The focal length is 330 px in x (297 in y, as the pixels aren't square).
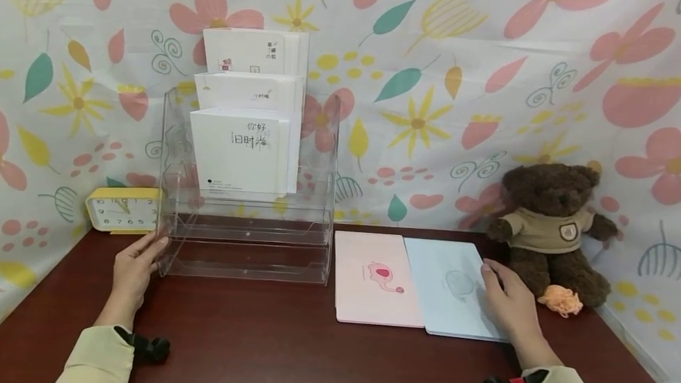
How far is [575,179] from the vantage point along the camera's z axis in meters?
0.641

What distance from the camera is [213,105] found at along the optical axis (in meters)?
0.504

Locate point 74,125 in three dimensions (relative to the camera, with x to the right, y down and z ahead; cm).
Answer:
(-47.9, -13.1, 53.6)

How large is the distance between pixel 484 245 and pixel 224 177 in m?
0.557

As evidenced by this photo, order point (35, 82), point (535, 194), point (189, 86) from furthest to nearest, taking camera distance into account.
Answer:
point (535, 194) → point (189, 86) → point (35, 82)

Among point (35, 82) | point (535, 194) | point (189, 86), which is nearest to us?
point (35, 82)

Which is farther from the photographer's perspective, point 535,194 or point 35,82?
point 535,194

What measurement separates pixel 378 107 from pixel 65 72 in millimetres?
543

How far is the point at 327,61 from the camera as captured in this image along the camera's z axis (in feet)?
1.808

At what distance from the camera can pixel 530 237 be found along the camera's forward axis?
0.693 metres

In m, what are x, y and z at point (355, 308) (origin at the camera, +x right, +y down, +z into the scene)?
(0.023, 0.219, 0.577)

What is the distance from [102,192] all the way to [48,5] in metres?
0.387

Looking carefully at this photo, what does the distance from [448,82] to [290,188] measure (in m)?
0.337

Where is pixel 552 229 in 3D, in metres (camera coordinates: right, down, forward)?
(0.395, 0.078, 0.679)

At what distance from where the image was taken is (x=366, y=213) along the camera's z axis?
769 millimetres

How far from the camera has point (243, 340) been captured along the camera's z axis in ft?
1.653

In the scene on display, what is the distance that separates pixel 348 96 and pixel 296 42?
14.0cm

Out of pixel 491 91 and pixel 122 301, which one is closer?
pixel 122 301

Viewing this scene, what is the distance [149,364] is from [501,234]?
65.5 cm

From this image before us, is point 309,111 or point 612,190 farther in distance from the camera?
point 612,190

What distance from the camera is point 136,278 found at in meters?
0.480

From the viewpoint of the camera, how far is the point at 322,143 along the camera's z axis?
2.187 feet

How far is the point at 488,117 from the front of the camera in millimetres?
582
